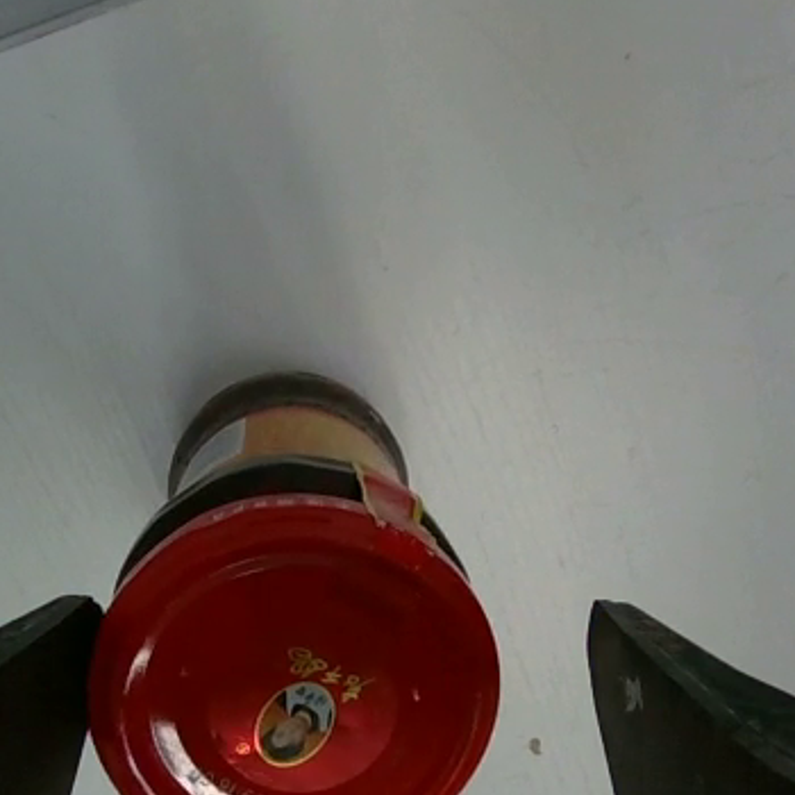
The left/right displacement of the jar seen at (294, 680) relative to the tool tip is 0.7 cm to the left.
